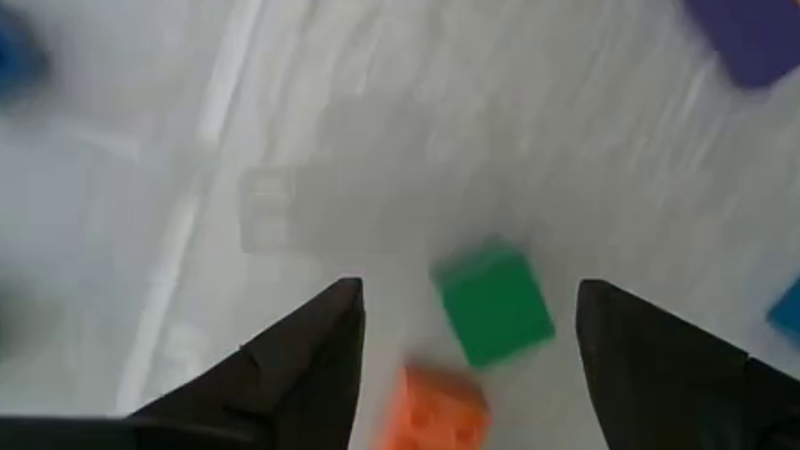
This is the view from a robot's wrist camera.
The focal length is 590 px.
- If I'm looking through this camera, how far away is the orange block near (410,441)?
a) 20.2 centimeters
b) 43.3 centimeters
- a
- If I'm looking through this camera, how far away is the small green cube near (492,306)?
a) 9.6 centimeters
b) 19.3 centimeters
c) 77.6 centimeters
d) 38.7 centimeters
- b
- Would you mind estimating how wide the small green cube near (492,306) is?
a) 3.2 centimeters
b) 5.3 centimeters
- a
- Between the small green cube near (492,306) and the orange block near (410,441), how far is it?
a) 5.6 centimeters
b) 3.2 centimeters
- a
